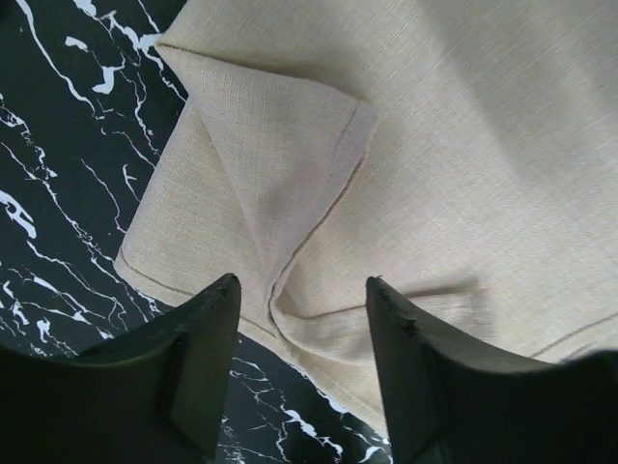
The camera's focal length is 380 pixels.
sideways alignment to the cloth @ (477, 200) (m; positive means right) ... 0.08
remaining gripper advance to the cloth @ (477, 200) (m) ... 0.04
